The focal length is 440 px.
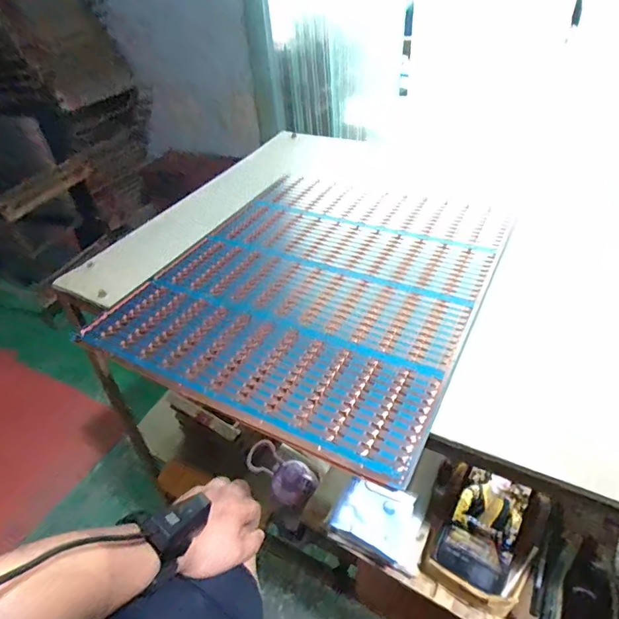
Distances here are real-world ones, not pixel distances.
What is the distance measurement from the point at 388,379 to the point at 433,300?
13.1 centimetres

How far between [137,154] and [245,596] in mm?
1847

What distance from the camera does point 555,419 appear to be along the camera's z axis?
0.394 m

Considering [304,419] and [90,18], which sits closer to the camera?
[304,419]

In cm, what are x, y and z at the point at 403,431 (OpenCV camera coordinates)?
(8.2, 10.7, 38.6)

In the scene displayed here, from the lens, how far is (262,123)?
1.901 metres

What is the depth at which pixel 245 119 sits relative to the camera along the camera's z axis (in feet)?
6.140

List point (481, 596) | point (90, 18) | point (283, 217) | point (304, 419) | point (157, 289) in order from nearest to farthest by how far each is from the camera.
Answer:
point (304, 419), point (481, 596), point (157, 289), point (283, 217), point (90, 18)

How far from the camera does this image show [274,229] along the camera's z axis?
2.231 feet

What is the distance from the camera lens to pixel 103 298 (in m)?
0.593

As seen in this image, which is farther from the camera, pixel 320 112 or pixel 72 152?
pixel 320 112

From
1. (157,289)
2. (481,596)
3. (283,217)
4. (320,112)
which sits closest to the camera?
(481,596)

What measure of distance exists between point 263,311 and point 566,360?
0.326 meters

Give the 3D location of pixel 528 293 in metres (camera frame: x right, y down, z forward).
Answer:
(0.256, -0.019, 0.518)

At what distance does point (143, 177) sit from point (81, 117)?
2.189 ft

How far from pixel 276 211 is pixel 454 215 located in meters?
0.278

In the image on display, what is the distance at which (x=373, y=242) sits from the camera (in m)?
0.628

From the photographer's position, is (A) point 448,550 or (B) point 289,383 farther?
(A) point 448,550

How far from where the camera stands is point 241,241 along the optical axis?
2.163 feet

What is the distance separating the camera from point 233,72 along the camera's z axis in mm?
1721

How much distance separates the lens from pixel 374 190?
747mm

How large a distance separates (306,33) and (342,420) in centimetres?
150.0

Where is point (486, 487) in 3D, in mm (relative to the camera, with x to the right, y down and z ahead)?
(211, 213, 528)
